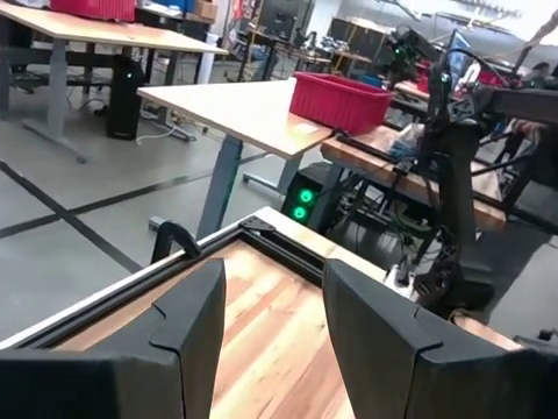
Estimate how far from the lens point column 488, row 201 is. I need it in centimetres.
156.7 centimetres.
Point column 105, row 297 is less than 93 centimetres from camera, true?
Yep.
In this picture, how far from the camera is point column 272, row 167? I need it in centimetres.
360.1 centimetres.
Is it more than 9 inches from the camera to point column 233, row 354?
Yep.
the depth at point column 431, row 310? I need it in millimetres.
637 millimetres.
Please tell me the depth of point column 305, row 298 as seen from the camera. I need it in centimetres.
65.7 centimetres.
